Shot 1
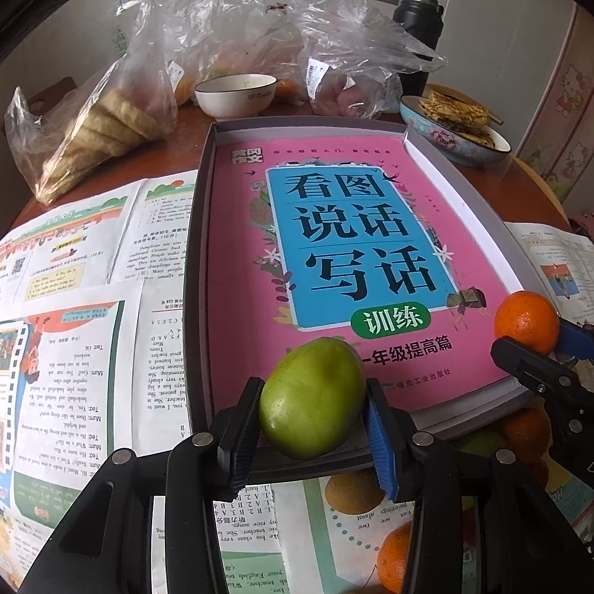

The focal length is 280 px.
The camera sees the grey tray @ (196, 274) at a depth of 141 millimeters.
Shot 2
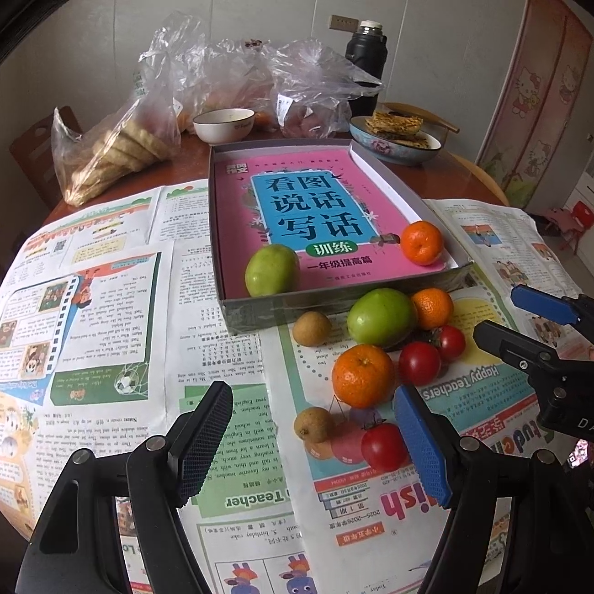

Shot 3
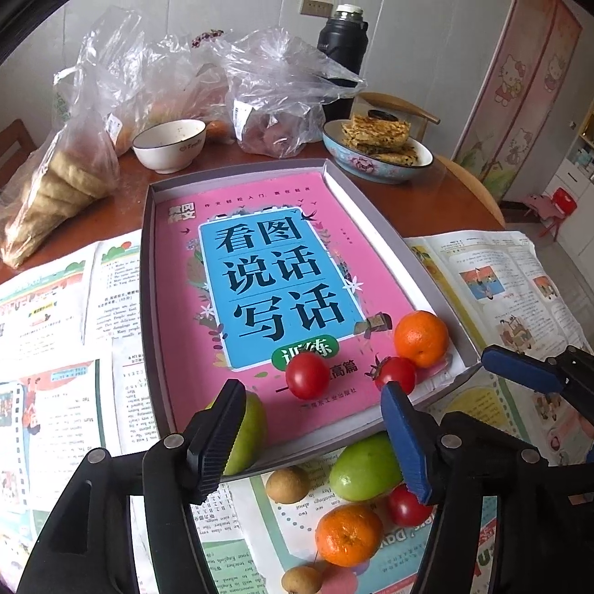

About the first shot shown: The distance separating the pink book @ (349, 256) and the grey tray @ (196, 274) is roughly 97 millimeters.
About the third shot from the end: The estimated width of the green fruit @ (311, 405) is 37 millimeters.
